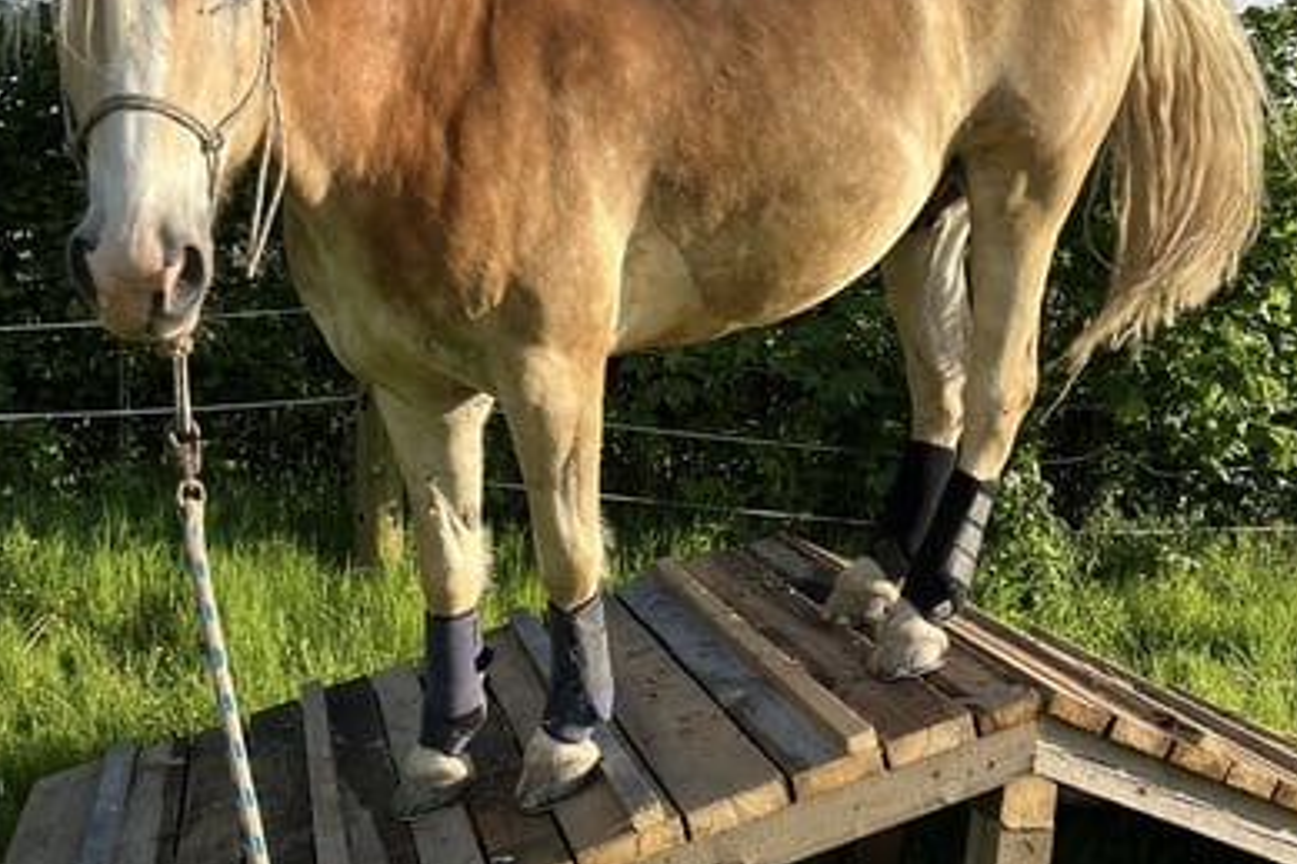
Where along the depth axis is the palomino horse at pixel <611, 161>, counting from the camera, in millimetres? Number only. 3073
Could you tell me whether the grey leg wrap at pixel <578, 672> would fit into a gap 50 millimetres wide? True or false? False.
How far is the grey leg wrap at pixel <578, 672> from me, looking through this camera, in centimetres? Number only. 324.3
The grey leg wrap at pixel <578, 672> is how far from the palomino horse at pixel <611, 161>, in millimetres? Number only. 846
